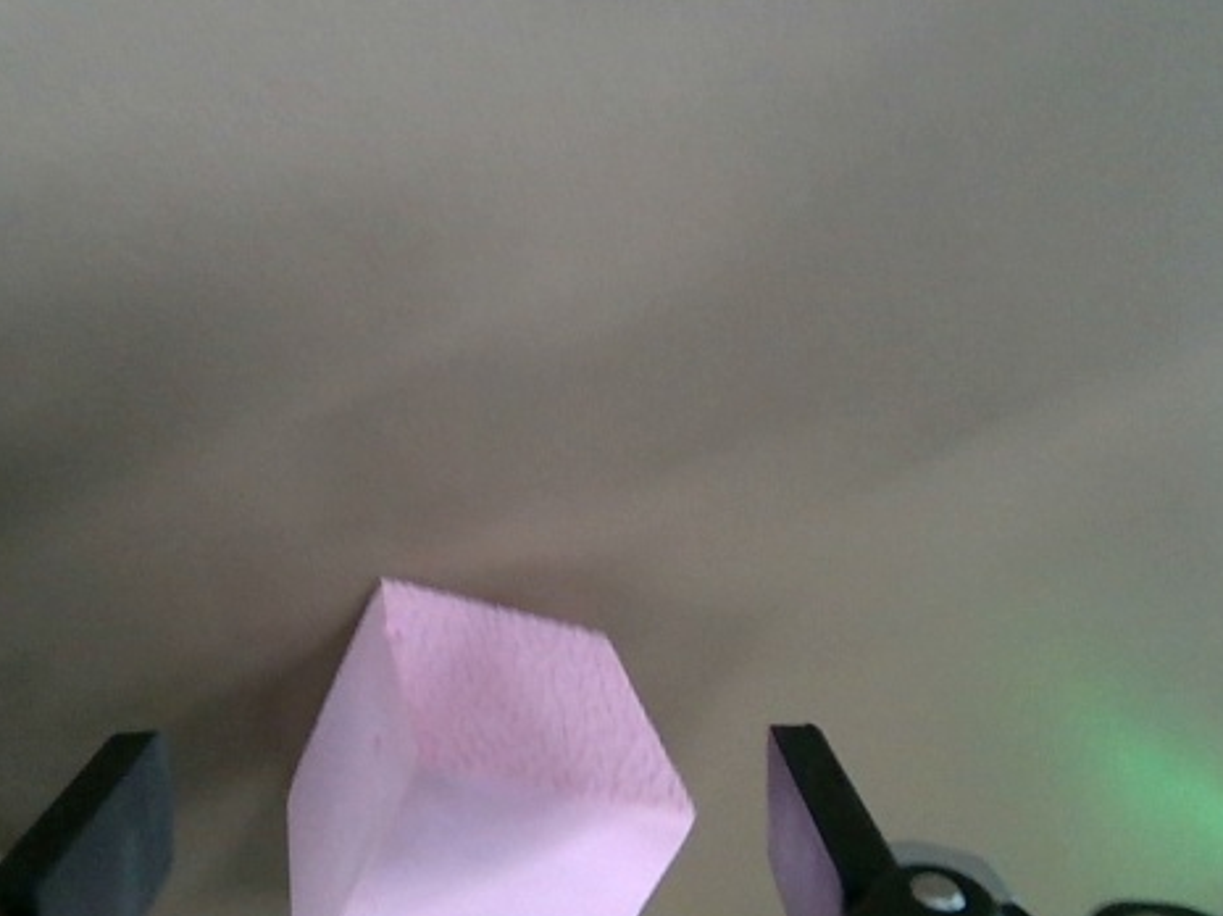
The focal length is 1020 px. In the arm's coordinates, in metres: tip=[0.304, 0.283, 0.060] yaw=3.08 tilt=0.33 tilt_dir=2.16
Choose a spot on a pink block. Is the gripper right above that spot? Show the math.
Pink block: pixel (482, 817)
Where the gripper would land: (427, 539)
Gap right in the image: about 0.001 m
Gap up in the image: about -0.022 m
Image right, in the arm's axes = (cos(yaw), sin(yaw)) = (cos(3.08), sin(3.08)) = (-0.998, 0.062)
Image up, in the arm's axes = (-sin(yaw), cos(yaw)) = (-0.062, -0.998)
Move = gap right * image right + gap up * image up = 0.001 * (-0.998, 0.062) + (-0.022) * (-0.062, -0.998) = (0.000, 0.022) m
New position = tip + move = (0.304, 0.283) + (0.000, 0.022) = (0.304, 0.305) m
Length of the move = sqrt(0.000^2 + 0.022^2) = 0.022 m
Lined up (within 0.02 m)? 0.022 >= 0.02, so no
